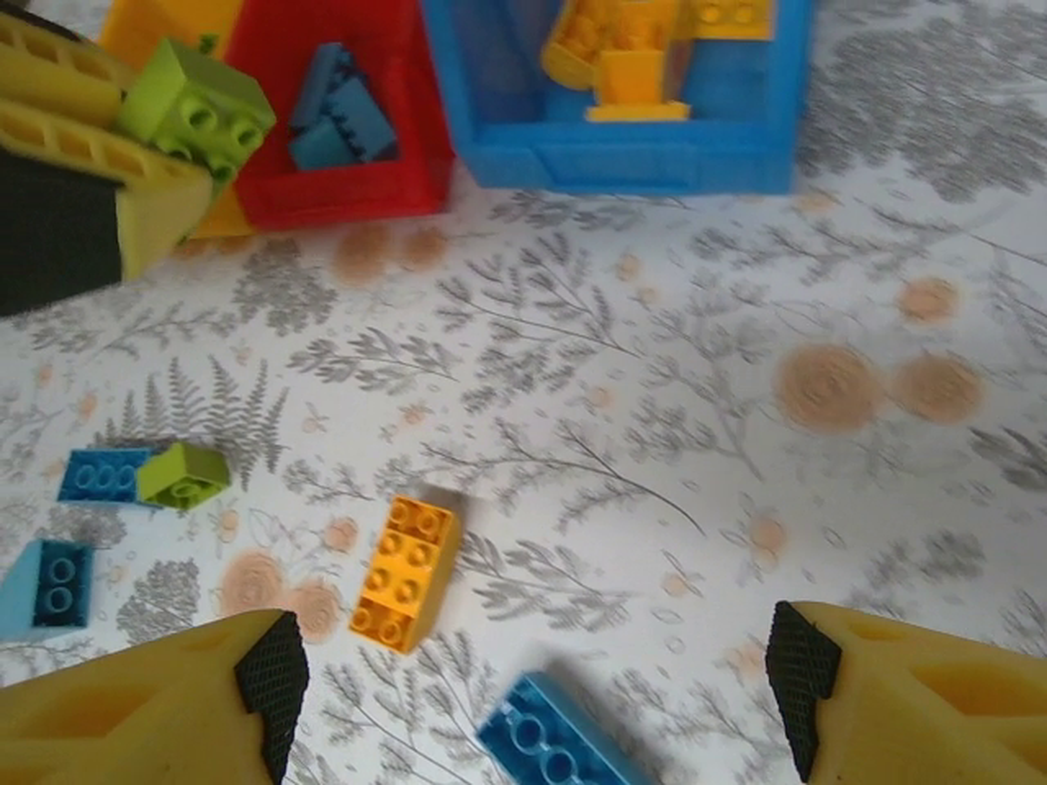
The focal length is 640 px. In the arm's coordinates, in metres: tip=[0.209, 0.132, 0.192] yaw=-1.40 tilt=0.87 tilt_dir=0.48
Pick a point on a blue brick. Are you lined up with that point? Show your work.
Blue brick: at (548, 743)
Where the gripper would land if lowered straight down: (686, 639)
Error right in the picture ≈ -0.051 m
Error up in the picture ≈ -0.036 m
Picture right, in the arm's axes = (cos(yaw), sin(yaw)) = (cos(-1.40), sin(-1.40)) = (0.170, -0.985)
Picture up, in the arm's axes = (-sin(yaw), cos(yaw)) = (0.985, 0.170)
Move = error right * picture right + error up * picture up = -0.051 * (0.170, -0.985) + (-0.036) * (0.985, 0.170) = (-0.044, 0.044) m
Goal = tip + move = (0.209, 0.132) + (-0.044, 0.044) = (0.165, 0.176) m
Distance to move = sqrt((-0.044)^2 + 0.044^2) = 0.062 m
Lined up (within 0.02 m)? 0.062 >= 0.02, so no
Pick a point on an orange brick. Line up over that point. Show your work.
Orange brick: at (404, 573)
Where the gripper would land if lowered straight down: (686, 639)
Error right in the picture ≈ -0.116 m
Error up in the picture ≈ 0.029 m
Picture right, in the arm's axes = (cos(yaw), sin(yaw)) = (cos(-1.40), sin(-1.40)) = (0.170, -0.985)
Picture up, in the arm's axes = (-sin(yaw), cos(yaw)) = (0.985, 0.170)
Move = error right * picture right + error up * picture up = -0.116 * (0.170, -0.985) + 0.029 * (0.985, 0.170) = (0.009, 0.119) m
Goal = tip + move = (0.209, 0.132) + (0.009, 0.119) = (0.218, 0.251) m
Distance to move = sqrt(0.009^2 + 0.119^2) = 0.119 m
Lined up to begin with (within 0.02 m)? 0.119 >= 0.02, so no
